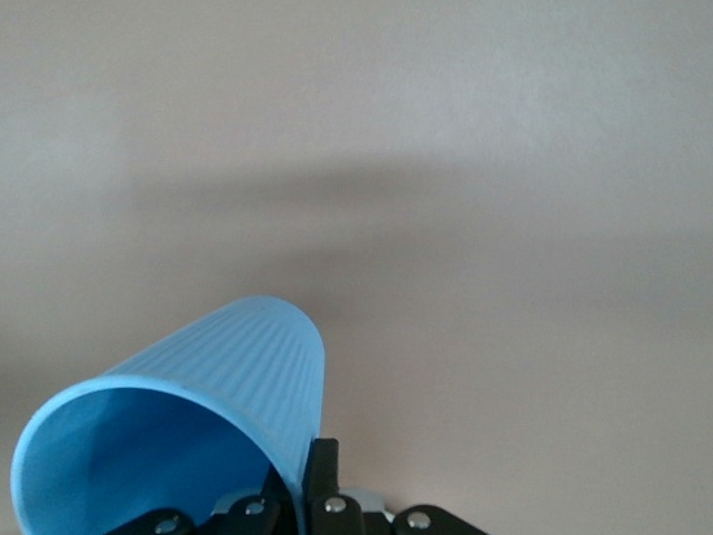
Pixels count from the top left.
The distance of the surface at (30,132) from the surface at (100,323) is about 183 mm.
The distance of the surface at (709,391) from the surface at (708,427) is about 34 mm.
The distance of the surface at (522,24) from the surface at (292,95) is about 180 mm.
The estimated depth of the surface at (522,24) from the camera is 375 mm.
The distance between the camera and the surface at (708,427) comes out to 432 mm.
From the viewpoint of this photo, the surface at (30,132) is 435 mm away.
